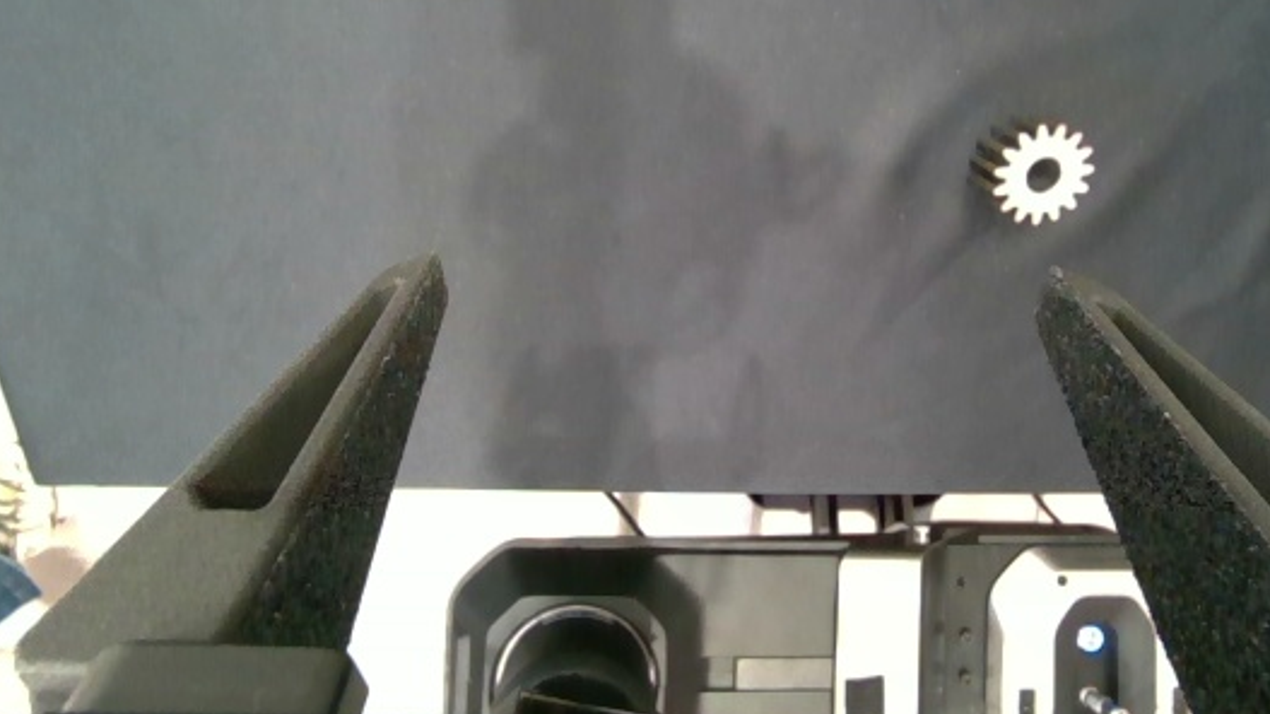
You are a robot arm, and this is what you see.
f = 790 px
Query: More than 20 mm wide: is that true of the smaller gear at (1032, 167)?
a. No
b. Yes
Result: b.
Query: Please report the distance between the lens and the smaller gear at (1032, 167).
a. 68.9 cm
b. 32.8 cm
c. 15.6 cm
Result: b.
